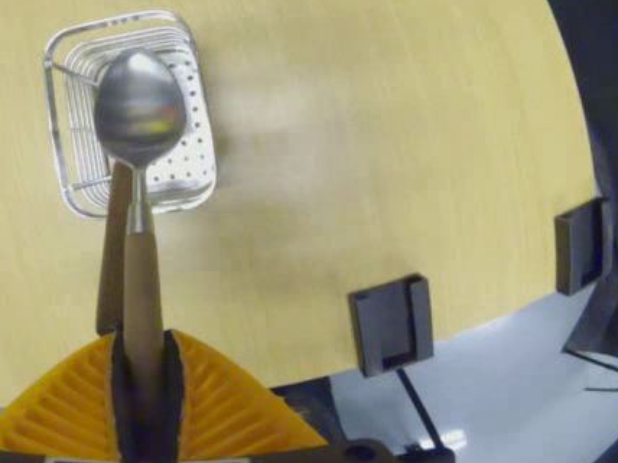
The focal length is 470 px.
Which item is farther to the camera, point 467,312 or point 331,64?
point 467,312

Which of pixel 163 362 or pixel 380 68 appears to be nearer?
pixel 163 362

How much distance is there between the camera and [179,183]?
296mm

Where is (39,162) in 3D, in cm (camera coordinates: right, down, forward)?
(-18.5, -5.0, 28.0)

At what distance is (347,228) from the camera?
33.1 cm

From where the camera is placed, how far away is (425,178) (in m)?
0.335

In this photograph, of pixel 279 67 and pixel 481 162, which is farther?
pixel 481 162

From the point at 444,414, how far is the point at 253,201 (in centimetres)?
132.8

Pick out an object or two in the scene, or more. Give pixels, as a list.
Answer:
- wire cutlery holder (195,127)

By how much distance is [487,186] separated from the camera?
34.8cm

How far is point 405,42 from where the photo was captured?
12.36 inches

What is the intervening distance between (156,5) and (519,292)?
394 millimetres

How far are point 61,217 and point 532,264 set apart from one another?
38.1 cm

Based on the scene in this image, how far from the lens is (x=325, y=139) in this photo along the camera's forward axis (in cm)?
31.5

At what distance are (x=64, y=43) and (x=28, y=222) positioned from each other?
0.501 feet

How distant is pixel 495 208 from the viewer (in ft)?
1.160

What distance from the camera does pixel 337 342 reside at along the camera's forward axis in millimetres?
348

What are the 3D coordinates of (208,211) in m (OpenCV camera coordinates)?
(-0.067, -0.015, 0.309)
